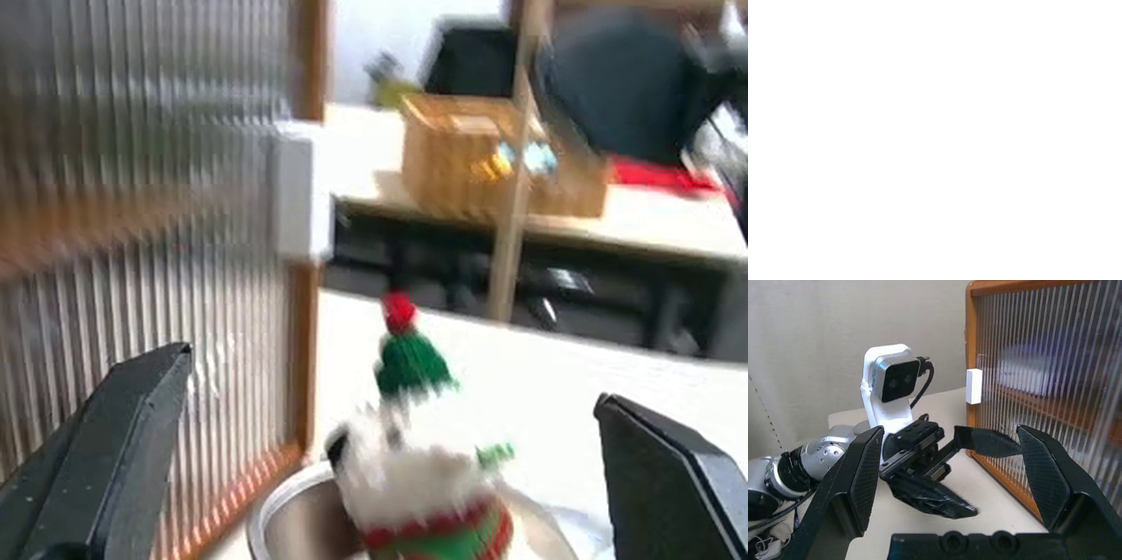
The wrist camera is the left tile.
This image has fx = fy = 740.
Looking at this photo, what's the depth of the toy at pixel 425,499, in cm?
28.0 cm.
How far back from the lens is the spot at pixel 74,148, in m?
0.227 m.
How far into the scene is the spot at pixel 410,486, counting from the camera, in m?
0.279 m.
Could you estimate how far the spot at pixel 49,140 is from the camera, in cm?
21.8 cm.
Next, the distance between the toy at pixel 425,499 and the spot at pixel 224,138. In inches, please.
6.5 in.
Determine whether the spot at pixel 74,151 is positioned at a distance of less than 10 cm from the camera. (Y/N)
N.
